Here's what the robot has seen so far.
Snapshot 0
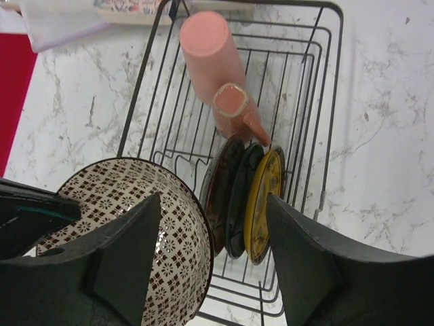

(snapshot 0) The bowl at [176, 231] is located 6 cm from the end effector's fingertips.
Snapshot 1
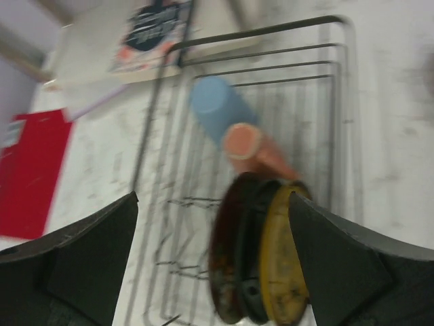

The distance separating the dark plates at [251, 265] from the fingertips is 11 cm.
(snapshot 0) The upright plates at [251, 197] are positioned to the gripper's right.
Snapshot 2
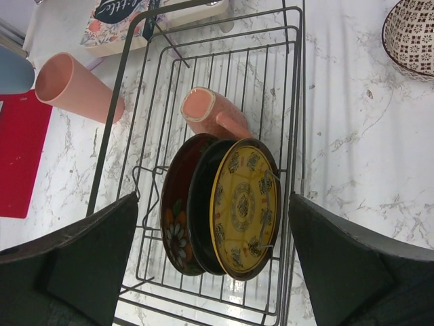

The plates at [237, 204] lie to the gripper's right.
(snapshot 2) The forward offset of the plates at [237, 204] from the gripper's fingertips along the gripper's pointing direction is 7 cm.
